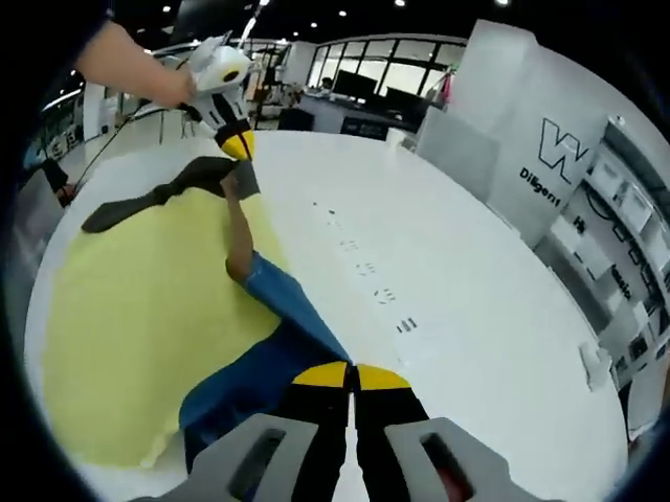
<question>What's the camera's distance to the point at [365, 292]? Answer in a sentence.</question>
<answer>The z-distance from the camera to the point at [365, 292] is 24.0 centimetres.</answer>
<question>Checking: how far is the point at [449, 142] from my camera right now? Answer in a sentence.</question>
<answer>The range from the camera to the point at [449, 142] is 84.0 centimetres.</answer>
<question>Which has the lower depth value, the point at [260, 225] or the point at [414, 355]? Answer in a sentence.</question>
<answer>When the point at [260, 225] and the point at [414, 355] are compared by distance to the camera, the closer is the point at [414, 355].</answer>
